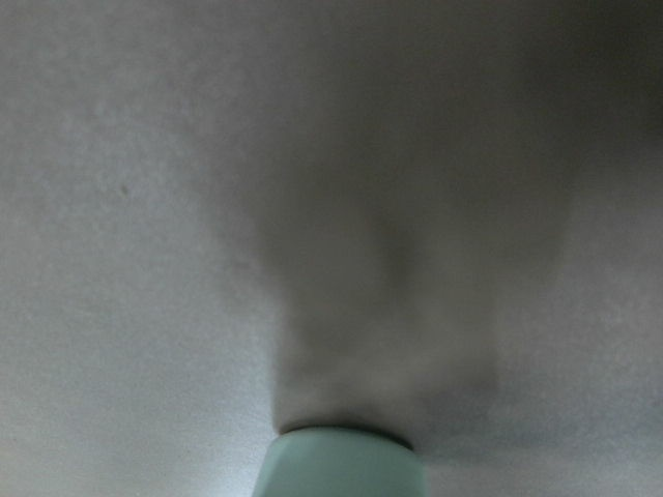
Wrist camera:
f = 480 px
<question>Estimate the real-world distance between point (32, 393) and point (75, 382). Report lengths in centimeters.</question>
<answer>It's about 3.2 cm.</answer>
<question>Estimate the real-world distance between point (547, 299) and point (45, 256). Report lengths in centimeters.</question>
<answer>It's about 9.6 cm.</answer>
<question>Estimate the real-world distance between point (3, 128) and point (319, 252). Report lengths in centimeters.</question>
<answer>It's about 5.0 cm.</answer>
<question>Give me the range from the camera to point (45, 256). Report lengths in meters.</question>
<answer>Roughly 0.096 m.</answer>
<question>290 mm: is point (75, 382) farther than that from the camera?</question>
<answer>No.</answer>
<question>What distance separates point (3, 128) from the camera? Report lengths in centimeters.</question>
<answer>Close to 6.9 cm.</answer>
